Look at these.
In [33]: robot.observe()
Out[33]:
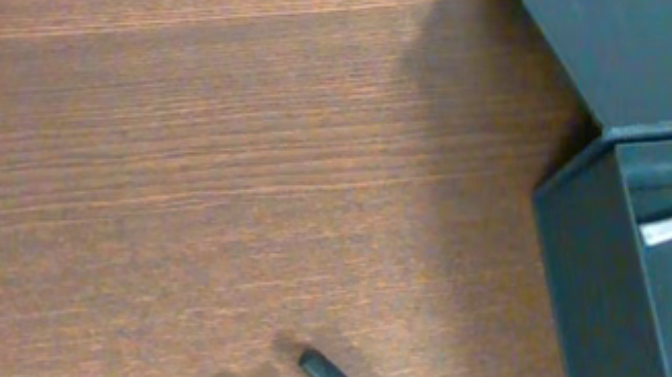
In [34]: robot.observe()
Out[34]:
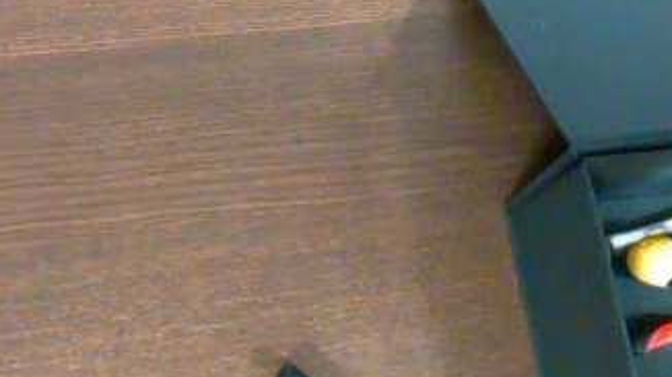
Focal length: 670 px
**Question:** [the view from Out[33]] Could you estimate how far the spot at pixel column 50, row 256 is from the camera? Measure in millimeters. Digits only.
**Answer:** 328

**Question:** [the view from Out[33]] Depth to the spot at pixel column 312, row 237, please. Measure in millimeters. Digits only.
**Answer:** 343

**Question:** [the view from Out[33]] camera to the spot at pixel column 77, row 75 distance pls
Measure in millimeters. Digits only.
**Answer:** 358

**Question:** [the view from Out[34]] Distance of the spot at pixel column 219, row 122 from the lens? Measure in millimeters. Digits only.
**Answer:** 362

